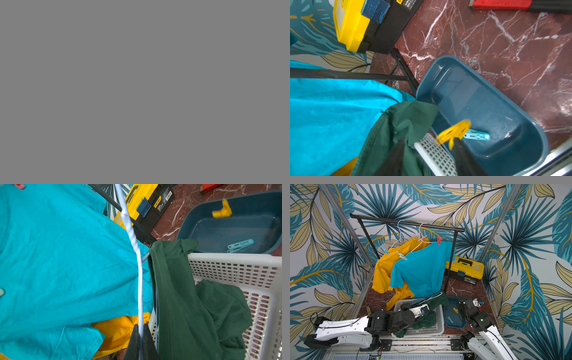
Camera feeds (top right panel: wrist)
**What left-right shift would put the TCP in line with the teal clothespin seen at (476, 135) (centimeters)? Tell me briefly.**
Just about 11.2 cm right.

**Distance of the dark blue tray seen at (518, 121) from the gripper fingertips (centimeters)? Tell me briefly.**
20.7 cm in a straight line.

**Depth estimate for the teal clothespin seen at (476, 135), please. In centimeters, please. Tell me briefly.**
Around 23.3 cm.

